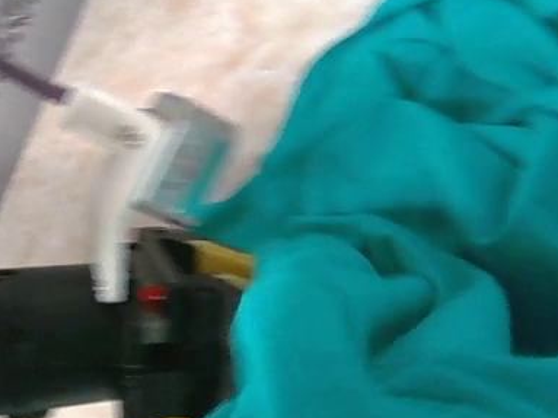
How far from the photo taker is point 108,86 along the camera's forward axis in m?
0.59

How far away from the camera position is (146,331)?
0.635 ft

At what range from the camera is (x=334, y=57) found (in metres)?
0.36

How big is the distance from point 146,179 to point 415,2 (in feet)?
0.73

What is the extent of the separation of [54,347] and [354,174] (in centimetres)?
15.9

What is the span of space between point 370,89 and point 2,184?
1.858 ft

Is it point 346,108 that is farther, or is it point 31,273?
point 346,108

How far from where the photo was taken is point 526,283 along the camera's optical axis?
221 millimetres

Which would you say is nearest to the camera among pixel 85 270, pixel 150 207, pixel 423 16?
pixel 150 207

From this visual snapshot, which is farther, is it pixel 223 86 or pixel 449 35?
pixel 223 86

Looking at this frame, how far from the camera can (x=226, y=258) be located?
0.858ft

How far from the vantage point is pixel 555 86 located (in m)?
0.26

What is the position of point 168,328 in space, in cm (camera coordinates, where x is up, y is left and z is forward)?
(-4.2, 3.9, 19.9)

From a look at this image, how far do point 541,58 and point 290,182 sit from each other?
13.2cm

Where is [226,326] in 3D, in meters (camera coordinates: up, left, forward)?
(-0.044, 0.020, 0.209)

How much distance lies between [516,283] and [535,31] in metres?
0.13

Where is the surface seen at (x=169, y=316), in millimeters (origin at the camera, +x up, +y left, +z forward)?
(-39, 39, 201)

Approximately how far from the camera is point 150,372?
197 millimetres

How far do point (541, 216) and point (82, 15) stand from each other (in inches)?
25.49

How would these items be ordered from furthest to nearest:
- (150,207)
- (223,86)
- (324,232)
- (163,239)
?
1. (223,86)
2. (324,232)
3. (163,239)
4. (150,207)

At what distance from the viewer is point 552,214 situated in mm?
218

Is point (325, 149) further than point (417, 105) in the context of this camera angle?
Yes

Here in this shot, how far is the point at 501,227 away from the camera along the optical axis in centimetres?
22.3
